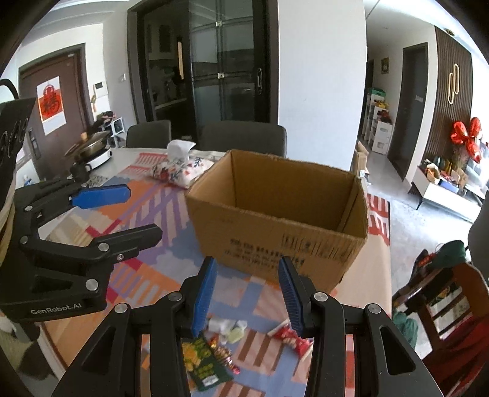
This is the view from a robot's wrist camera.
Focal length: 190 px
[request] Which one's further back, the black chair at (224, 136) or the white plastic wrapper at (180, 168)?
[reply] The black chair
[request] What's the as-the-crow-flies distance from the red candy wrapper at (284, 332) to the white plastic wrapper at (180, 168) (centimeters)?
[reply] 47.0 centimetres
